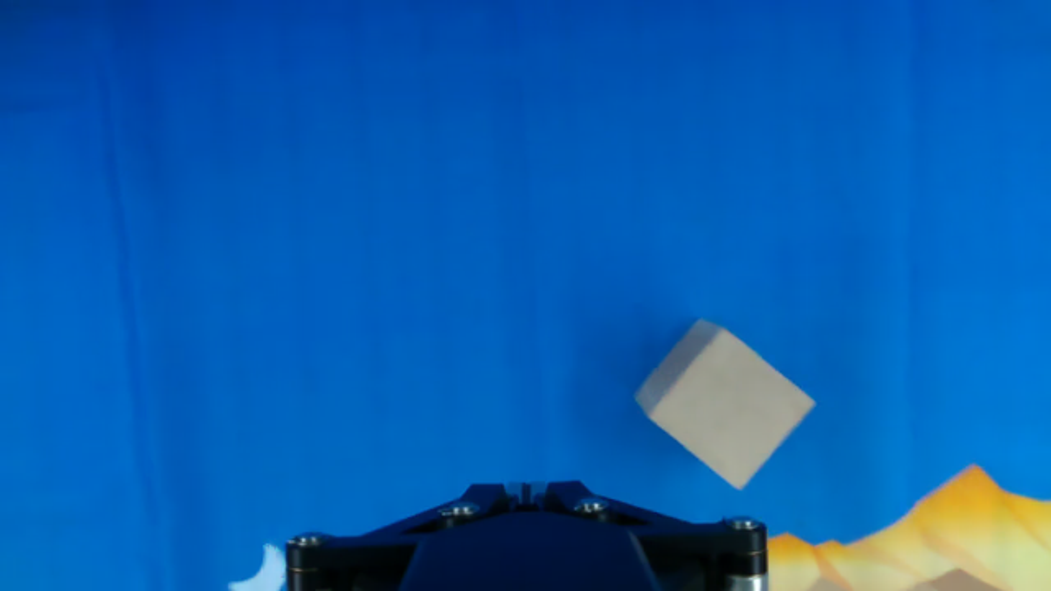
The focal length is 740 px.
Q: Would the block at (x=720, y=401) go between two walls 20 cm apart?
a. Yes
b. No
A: a. Yes
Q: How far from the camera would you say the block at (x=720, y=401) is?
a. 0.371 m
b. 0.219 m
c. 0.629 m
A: a. 0.371 m
